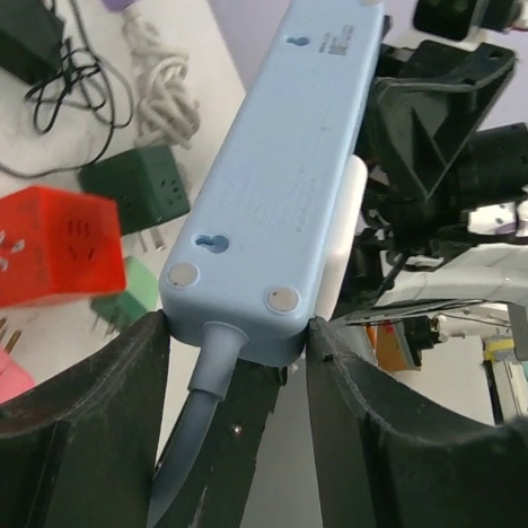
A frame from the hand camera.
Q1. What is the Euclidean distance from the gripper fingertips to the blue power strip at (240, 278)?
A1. Roughly 26 millimeters.

